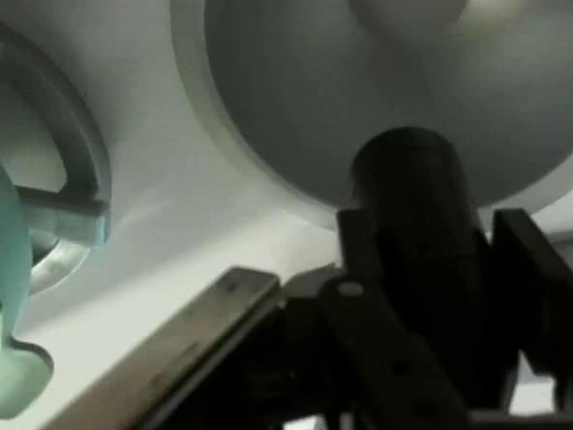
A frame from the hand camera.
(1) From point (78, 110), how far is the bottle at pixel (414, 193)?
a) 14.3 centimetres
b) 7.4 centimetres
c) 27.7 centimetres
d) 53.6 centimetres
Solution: a
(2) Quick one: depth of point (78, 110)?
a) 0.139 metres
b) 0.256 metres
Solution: b
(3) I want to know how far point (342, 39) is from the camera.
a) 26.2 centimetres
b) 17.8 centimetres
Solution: a
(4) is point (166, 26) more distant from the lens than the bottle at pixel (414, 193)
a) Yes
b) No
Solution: a
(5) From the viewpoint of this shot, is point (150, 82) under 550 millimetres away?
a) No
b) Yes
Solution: b
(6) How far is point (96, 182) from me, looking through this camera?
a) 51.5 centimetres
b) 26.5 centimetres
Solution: b
